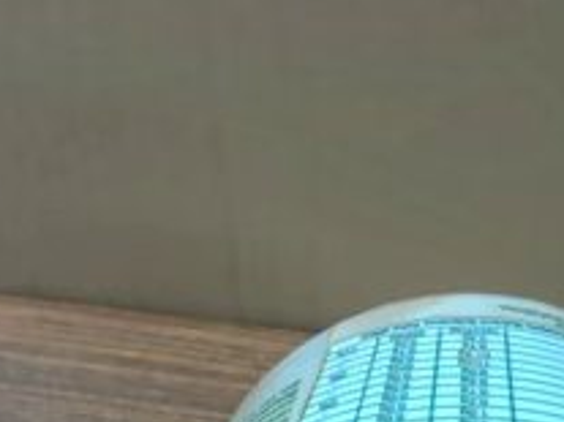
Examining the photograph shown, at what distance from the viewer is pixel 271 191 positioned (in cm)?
25.7

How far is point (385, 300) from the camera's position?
276 mm

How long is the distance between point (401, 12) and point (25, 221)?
141mm

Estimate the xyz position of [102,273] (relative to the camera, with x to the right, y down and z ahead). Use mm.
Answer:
(-55, 20, 297)

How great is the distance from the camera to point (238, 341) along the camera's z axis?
28.5 cm

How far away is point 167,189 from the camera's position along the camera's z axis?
0.266m

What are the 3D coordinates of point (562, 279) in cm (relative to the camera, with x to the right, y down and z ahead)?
(8.3, 2.0, 25.2)

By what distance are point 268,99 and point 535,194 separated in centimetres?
7.5

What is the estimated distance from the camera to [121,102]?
0.811ft

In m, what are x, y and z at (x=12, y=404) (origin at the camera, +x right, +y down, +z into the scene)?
(-0.076, 0.057, 0.275)

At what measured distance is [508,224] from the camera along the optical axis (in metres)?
0.243

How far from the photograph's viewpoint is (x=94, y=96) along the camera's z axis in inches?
9.77

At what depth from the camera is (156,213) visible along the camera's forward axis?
27.4 cm

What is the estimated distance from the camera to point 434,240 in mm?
254

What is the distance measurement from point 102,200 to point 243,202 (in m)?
0.043

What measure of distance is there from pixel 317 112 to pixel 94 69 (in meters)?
0.058

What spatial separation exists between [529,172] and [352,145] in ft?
0.157
